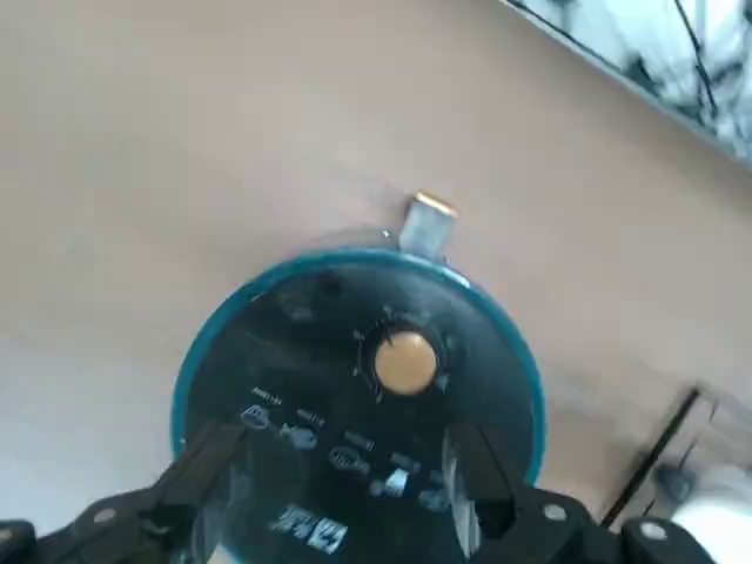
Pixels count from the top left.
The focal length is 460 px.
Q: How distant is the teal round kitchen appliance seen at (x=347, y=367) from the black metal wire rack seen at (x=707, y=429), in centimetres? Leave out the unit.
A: 50.8
